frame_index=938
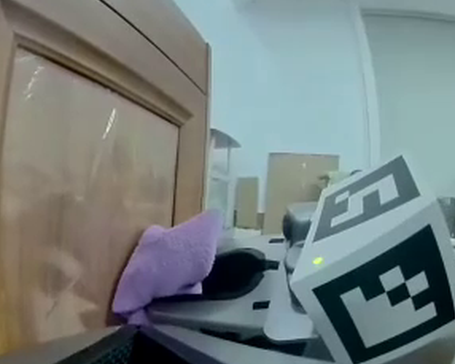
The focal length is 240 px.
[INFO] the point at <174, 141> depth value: 0.23 m
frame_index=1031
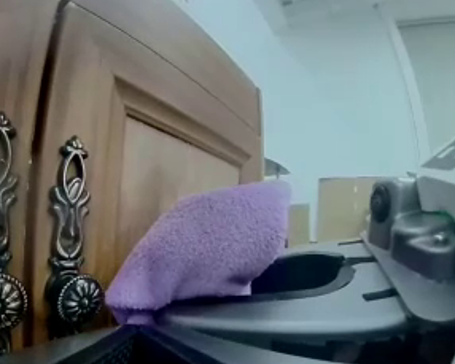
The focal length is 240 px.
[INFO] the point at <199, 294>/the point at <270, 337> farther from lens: the point at <199, 294>
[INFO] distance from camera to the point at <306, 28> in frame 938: 2.22 m
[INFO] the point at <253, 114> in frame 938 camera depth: 2.35 m
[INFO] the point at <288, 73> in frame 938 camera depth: 2.28 m
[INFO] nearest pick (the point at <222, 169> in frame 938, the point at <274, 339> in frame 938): the point at <274, 339> in frame 938
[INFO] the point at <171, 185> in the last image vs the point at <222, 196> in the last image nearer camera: the point at <222, 196> in the last image
